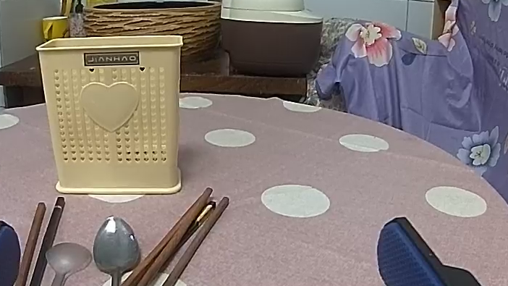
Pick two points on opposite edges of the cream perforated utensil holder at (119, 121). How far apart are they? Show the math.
True span ≈ 13.1 cm
Opposite edges: (48, 114), (178, 114)
Span in the image = 178 - 48 = 130 px
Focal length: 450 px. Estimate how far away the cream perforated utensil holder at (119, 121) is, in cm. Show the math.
Depth = focal length × true span / span in the image = 450 × 13.1 / 130 = 45.3 cm
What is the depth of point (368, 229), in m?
0.37
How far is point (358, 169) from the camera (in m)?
0.51
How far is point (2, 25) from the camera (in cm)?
112.8
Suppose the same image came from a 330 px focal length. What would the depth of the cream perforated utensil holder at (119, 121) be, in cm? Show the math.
Depth = focal length × true span / span in the image = 330 × 13.1 / 130 = 33.3 cm
